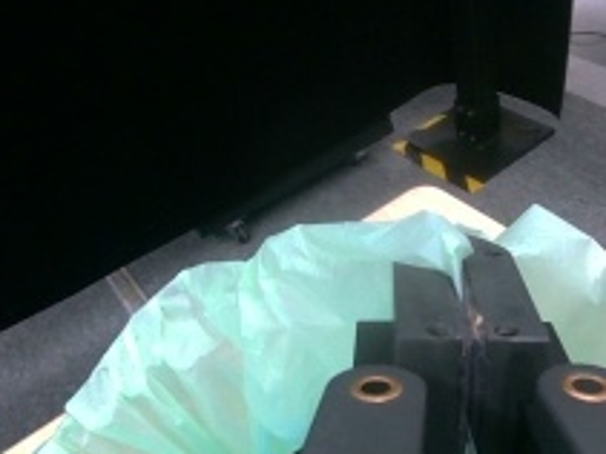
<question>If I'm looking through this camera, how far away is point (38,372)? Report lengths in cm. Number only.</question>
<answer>147.6</answer>
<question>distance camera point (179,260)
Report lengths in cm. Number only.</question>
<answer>165.2</answer>
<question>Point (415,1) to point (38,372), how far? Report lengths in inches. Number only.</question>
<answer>48.5</answer>
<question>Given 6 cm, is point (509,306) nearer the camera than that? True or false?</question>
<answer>false</answer>
